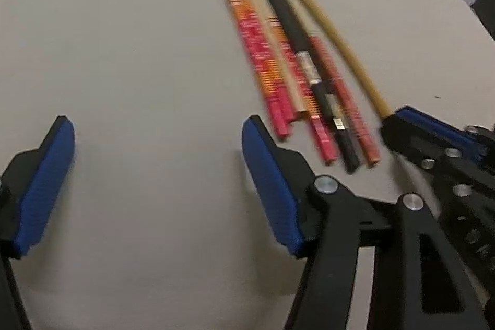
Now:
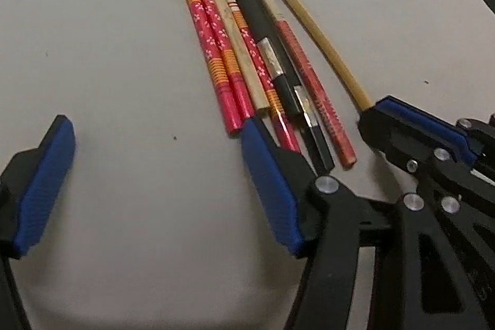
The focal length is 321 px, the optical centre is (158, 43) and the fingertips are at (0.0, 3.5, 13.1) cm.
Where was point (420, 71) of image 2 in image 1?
[431, 87]
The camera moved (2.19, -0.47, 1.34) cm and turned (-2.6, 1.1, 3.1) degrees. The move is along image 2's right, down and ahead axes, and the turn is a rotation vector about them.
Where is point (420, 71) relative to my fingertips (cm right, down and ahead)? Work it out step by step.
In image 1: (431, 87)
Lens distortion: too large to triangulate
Depth by eye: about 13.6 cm
Right of the camera: about 14.8 cm
Down from the camera: about 1.6 cm
Offset = (right, down, depth) - fingertips = (14.8, 1.6, 13.6) - (0.0, 3.5, 13.1) = (14.8, -1.9, 0.5) cm
Would the fingertips close on that exact spot? no
